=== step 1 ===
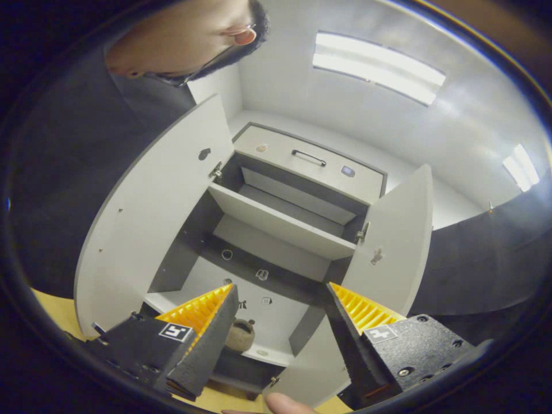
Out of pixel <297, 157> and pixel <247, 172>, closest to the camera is pixel <297, 157>.
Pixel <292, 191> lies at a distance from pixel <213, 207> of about 30.8 cm.
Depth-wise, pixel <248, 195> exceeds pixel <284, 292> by 17.0 cm.
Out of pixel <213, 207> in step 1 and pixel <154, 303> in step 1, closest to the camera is pixel <154, 303> in step 1.
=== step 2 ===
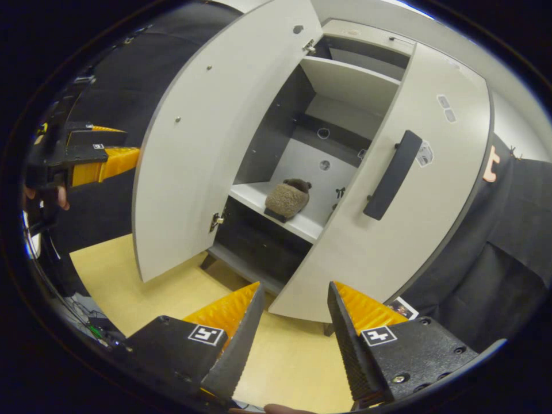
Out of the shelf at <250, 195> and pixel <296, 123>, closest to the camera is the shelf at <250, 195>.
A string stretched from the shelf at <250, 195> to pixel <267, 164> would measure 18.5 cm.
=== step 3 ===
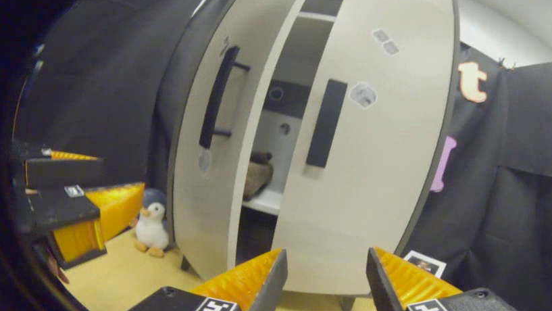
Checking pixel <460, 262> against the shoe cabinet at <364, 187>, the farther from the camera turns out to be pixel <460, 262>.
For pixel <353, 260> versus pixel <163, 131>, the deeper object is pixel <163, 131>.
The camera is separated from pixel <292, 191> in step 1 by 68.1 cm.
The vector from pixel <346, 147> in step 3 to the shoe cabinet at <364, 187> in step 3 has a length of 8.3 cm.
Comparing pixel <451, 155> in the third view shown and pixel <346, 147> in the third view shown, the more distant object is pixel <451, 155> in the third view shown.
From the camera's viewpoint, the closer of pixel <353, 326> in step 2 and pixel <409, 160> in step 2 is pixel <353, 326> in step 2.
